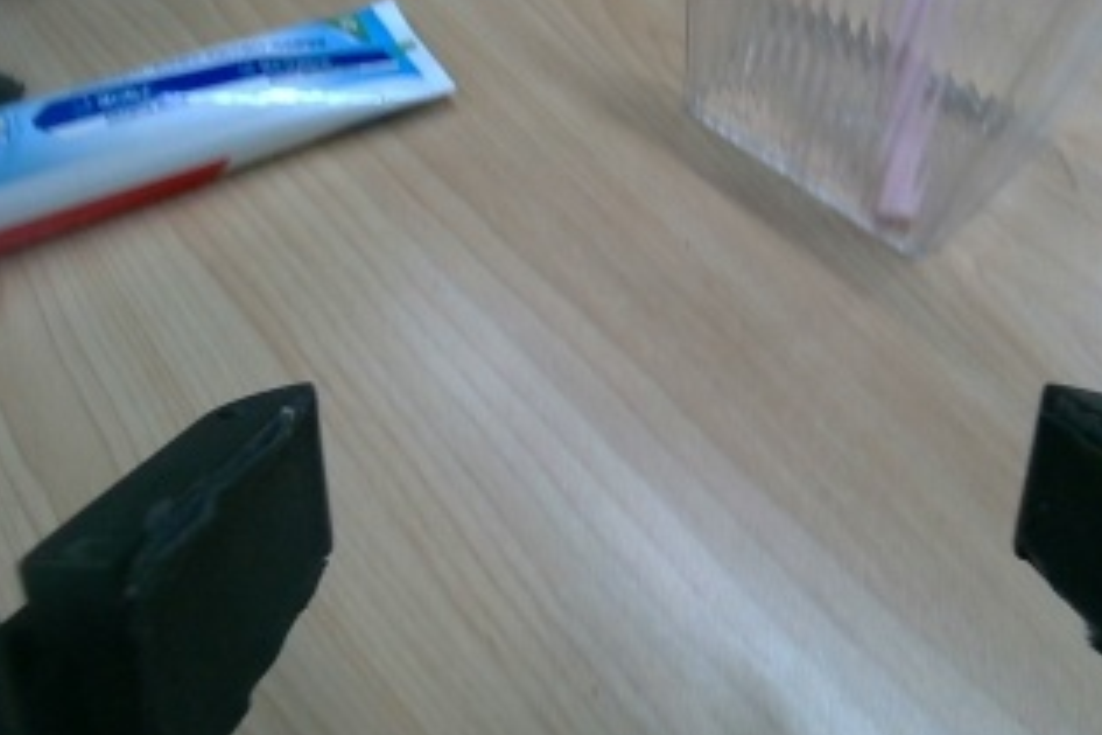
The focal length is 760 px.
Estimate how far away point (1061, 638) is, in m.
0.17
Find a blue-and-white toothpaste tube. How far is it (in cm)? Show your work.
Position in the image: (5, 176)
Endpoints: (124, 79), (162, 196)
Size in the image = √((162 - 124)² + (196 - 79)²) = 123 px
True size ≈ 3.6 cm
Distance = focal length × true size / size in the image = 760 × 3.6 / 123 = 22.2 cm
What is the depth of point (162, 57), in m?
0.29
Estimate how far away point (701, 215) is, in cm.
24.0
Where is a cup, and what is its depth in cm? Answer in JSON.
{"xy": [886, 64], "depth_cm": 19.3}
